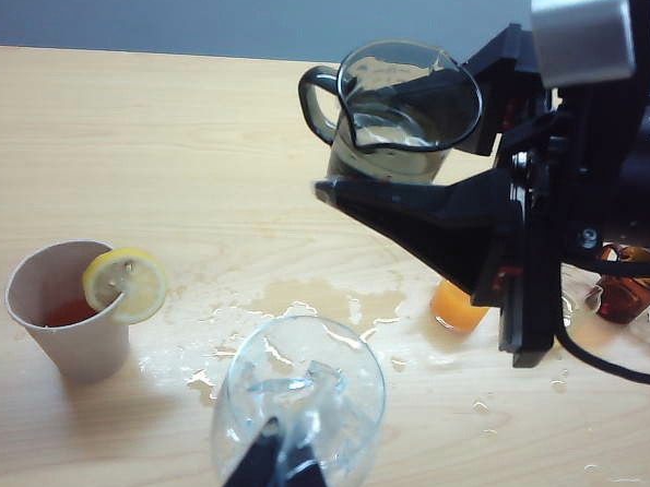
So how far away from us is pixel (535, 229) in this picture?

~184mm

how far apart pixel (535, 229) and pixel (591, 282)

~414mm

Is pixel (463, 181) more than 500mm from where the picture was taken? Write 1 for yes and 0 for no.

0

Of pixel (367, 59) and pixel (423, 294), which sits deeper in the scene?

Pixel (423, 294)

For this photo, is pixel (518, 108) or pixel (591, 282) closer to the camera?

Pixel (518, 108)

Has pixel (27, 388) got more than 500mm of space between it and the camera? Write 1 for yes and 0 for no.

0

